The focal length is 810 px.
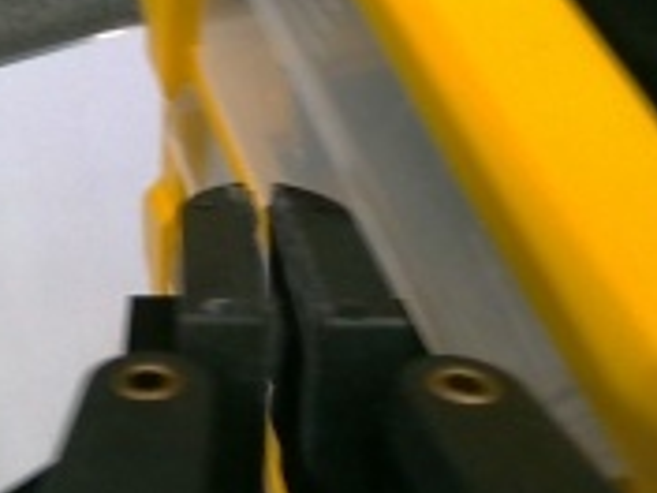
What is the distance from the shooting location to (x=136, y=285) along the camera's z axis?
15.29 inches

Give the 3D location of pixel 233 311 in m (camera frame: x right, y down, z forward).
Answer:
(-0.010, 0.006, 0.080)

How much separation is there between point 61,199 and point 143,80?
0.088m

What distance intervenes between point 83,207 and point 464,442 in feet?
1.186

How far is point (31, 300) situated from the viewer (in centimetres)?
37.4

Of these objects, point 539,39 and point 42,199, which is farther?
point 42,199

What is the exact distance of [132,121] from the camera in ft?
1.406

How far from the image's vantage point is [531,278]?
0.075 meters

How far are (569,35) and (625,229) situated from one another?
0.020 metres

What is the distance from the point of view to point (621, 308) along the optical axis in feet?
0.227

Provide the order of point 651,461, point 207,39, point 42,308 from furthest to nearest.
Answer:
1. point 42,308
2. point 207,39
3. point 651,461

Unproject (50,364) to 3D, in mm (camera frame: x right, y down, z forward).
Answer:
(-129, 55, 364)

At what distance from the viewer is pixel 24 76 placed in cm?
42.5

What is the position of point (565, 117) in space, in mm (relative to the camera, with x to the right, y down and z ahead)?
(20, -11, 76)

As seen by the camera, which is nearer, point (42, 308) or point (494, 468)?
point (494, 468)

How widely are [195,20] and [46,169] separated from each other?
0.256 meters

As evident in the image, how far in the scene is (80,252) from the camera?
390mm

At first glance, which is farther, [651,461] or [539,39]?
[539,39]

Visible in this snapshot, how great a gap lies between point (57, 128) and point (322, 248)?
35.9 centimetres

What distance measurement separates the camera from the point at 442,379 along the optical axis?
0.246ft

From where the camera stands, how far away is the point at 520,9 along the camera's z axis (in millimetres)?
80

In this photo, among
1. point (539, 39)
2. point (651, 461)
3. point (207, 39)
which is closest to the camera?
point (651, 461)

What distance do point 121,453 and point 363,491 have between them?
0.030 meters
